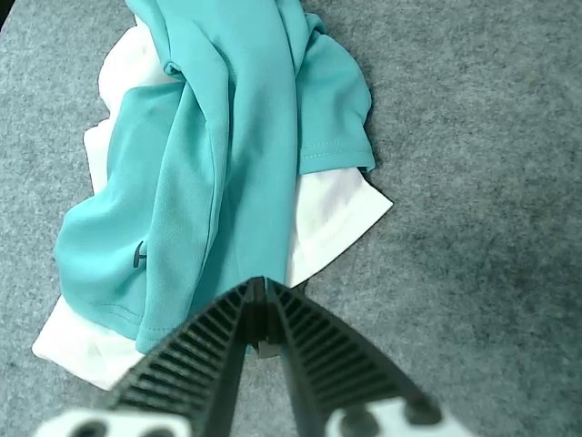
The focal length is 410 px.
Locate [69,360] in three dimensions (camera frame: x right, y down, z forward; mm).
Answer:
(-140, 89, 262)

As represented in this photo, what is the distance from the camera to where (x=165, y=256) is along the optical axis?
22.0 cm

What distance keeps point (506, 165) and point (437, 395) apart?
0.141 meters

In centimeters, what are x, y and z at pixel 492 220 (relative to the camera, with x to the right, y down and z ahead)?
(12.0, 0.1, 24.5)

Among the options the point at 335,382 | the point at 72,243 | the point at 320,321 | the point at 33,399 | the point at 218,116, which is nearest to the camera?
the point at 335,382

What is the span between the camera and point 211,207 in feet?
0.730

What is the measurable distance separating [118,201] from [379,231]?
15.8 cm

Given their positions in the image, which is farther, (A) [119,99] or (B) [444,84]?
(B) [444,84]

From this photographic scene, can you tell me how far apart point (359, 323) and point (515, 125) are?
0.155 metres

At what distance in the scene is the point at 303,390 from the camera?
8.5 cm

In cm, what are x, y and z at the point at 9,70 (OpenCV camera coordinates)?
(-25.6, -13.6, 37.3)

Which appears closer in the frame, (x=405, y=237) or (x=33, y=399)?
(x=405, y=237)

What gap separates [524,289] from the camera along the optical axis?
233 millimetres

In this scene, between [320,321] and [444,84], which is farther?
[444,84]

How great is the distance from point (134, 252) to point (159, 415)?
0.168 m

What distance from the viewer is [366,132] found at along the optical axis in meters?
0.276

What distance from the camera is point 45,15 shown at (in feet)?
1.241

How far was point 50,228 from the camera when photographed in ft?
1.060

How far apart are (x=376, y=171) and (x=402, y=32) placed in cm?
10.3

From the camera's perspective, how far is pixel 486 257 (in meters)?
0.241

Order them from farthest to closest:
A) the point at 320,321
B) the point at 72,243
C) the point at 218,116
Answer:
the point at 72,243, the point at 218,116, the point at 320,321

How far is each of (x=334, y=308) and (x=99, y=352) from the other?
0.152m

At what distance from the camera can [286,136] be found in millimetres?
238
